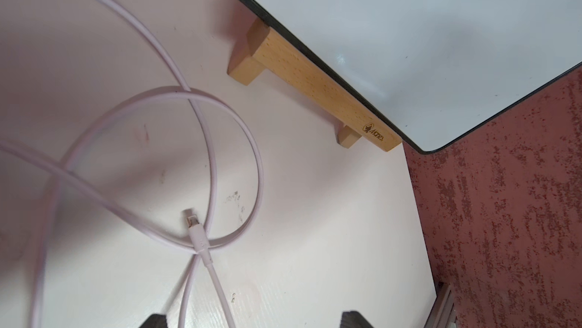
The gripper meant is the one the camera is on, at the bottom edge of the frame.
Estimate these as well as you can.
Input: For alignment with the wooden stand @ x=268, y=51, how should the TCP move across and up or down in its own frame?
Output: 0.4 inches to the right, 3.4 inches up
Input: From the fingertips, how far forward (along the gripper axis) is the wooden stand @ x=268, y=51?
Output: 4.8 inches
